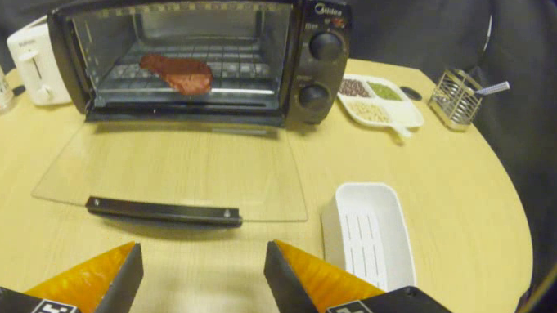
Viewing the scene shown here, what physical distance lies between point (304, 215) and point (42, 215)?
279 millimetres

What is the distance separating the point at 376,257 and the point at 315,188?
11.3 centimetres

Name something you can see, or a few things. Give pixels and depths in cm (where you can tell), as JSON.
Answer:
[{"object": "black toaster oven", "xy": [315, 67], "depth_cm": 28.0}, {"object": "wire holder", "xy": [454, 98]}, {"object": "white empty tray", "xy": [368, 234], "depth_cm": 24.7}, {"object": "black handle", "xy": [164, 211], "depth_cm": 19.4}, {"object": "white toaster", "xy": [34, 63], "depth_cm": 23.9}]

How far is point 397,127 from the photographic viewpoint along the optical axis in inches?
14.98

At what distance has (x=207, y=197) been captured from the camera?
255 millimetres

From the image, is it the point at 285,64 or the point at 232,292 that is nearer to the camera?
the point at 232,292

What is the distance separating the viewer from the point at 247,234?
0.234m

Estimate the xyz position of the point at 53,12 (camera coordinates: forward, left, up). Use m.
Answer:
(0.165, 0.234, 0.188)

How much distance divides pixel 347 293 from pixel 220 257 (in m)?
0.145

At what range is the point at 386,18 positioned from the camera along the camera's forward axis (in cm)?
59.6

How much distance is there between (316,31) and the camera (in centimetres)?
24.4

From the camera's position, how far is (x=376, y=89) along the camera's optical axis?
467 mm

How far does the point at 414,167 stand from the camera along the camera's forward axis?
0.344 metres

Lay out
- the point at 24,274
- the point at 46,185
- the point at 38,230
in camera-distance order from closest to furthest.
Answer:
the point at 24,274, the point at 38,230, the point at 46,185

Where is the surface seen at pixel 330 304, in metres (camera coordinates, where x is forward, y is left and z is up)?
(0.088, -0.025, -0.067)

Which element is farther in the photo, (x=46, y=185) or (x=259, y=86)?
(x=259, y=86)

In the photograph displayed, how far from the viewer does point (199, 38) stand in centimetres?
43.6

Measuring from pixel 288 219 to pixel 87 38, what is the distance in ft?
1.116
